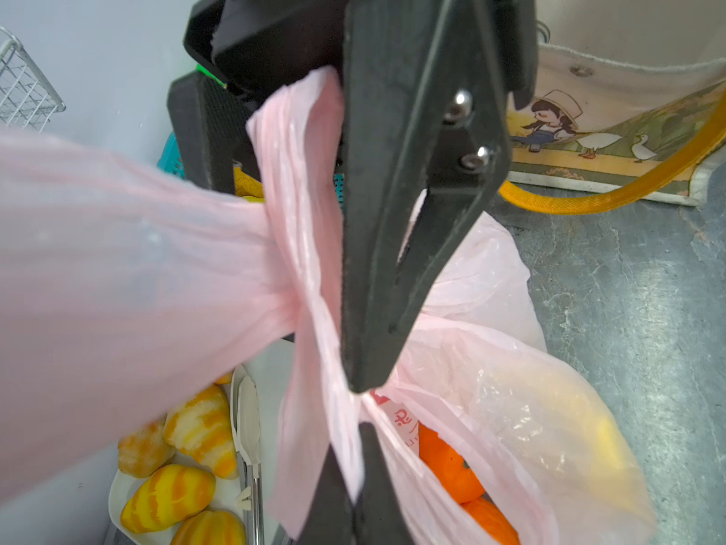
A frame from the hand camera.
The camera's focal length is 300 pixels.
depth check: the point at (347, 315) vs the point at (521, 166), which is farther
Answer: The point at (521, 166).
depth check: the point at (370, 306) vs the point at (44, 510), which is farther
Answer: The point at (44, 510).
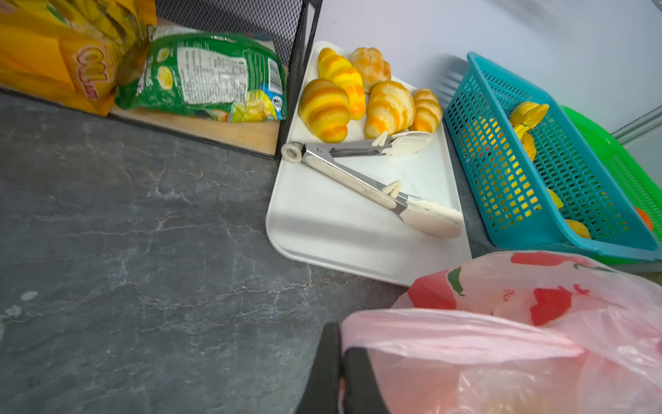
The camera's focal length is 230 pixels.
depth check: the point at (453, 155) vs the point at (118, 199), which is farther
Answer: The point at (453, 155).
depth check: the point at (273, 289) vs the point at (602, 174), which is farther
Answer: The point at (602, 174).
